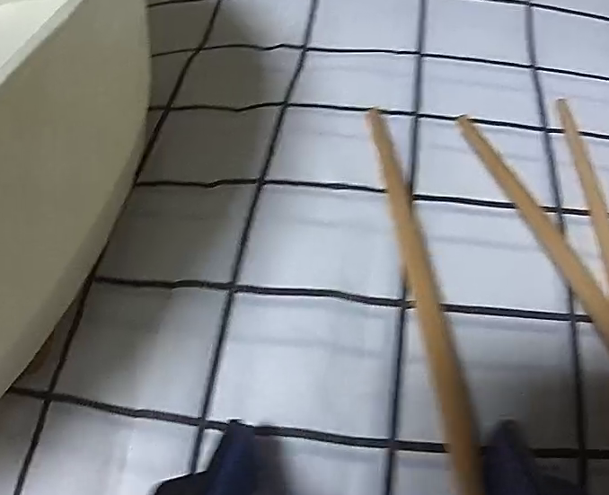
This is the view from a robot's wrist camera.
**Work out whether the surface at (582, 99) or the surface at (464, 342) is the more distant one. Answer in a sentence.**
Comparing how far the surface at (582, 99) and the surface at (464, 342) are from the camera, the farther is the surface at (582, 99).

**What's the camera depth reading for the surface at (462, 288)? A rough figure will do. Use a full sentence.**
The camera's distance to the surface at (462, 288) comes out to 15 cm.

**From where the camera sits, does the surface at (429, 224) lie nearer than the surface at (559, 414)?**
no

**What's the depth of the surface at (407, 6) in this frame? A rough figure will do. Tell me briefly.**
The surface at (407, 6) is at a depth of 23 cm.

